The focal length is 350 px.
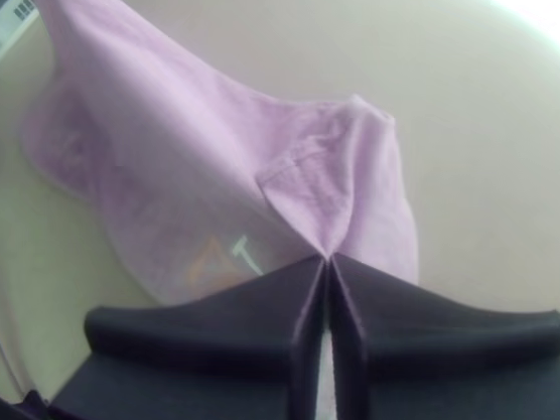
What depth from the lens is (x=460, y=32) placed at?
0.930 feet

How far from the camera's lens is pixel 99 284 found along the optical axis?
0.310 m

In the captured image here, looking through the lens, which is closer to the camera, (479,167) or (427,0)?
(479,167)

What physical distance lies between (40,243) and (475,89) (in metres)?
0.501

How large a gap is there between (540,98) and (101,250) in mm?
458

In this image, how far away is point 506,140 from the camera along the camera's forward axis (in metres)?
0.251

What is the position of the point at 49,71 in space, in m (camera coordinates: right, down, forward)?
(-0.329, -0.176, 0.374)

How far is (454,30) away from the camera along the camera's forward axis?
0.937ft

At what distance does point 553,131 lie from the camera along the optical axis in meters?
0.240

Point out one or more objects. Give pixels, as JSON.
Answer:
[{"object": "t-shirt", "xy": [179, 163]}]

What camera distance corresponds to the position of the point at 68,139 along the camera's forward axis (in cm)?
32.6

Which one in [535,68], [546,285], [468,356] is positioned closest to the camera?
[468,356]

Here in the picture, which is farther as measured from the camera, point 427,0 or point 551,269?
point 427,0

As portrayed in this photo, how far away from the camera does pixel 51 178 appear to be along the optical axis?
1.114 ft

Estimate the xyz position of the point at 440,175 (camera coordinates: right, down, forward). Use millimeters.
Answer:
(130, -26, 260)

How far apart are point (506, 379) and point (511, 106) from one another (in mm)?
307

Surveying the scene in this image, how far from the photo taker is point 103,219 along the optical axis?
30.4cm

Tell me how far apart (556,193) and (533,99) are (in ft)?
0.316
